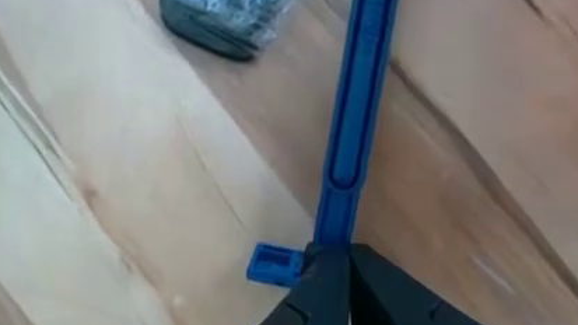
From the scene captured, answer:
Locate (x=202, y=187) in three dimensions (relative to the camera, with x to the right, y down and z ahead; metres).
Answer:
(-0.023, 0.007, 0.120)

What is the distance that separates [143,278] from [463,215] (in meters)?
0.086

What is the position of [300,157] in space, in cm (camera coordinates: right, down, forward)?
(0.3, -0.1, 11.4)

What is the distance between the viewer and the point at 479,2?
0.341 feet

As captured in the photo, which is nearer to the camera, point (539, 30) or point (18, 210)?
point (539, 30)

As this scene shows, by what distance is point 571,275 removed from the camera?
101 mm

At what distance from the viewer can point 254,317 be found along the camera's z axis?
0.119m

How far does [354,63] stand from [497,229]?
0.051 meters

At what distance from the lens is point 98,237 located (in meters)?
0.128

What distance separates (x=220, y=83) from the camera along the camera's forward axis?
0.118 m

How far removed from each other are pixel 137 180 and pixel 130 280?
2.8 cm

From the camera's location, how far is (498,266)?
10.5 centimetres

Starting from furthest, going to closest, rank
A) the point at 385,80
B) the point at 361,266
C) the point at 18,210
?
the point at 18,210 > the point at 385,80 > the point at 361,266

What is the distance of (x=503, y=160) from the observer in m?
0.104

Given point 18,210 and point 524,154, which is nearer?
point 524,154

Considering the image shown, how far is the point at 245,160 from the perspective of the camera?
4.62 inches

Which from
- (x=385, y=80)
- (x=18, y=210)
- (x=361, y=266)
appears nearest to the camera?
(x=361, y=266)

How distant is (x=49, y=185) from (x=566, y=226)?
134 mm

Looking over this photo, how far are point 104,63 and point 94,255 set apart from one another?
0.172 feet

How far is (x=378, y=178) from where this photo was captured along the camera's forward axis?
0.111m

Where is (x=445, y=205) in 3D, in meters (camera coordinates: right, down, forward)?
(0.038, 0.010, 0.107)

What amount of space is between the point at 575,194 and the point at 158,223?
104 mm
